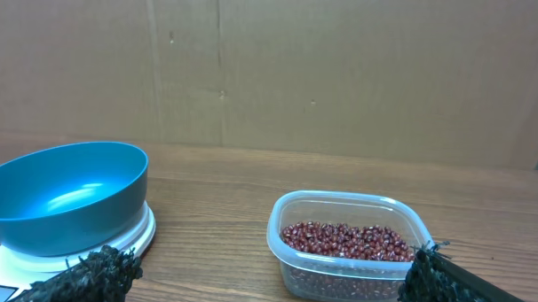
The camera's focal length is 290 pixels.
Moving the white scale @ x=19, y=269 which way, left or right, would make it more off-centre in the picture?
left
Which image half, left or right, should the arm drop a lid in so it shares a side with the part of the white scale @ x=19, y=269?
left
